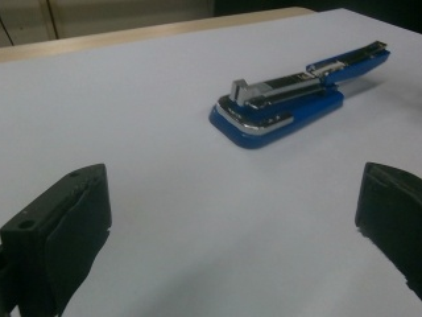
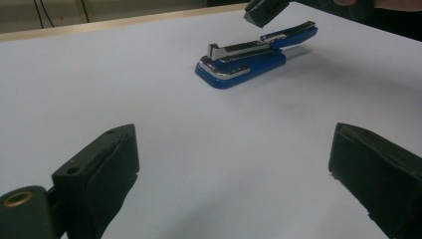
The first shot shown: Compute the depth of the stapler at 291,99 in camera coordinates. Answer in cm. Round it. 25cm.
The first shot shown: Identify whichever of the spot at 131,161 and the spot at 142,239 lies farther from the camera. The spot at 131,161.
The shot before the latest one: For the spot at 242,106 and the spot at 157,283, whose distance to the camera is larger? The spot at 242,106.
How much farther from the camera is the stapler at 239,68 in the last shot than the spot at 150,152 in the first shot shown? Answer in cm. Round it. 5cm.
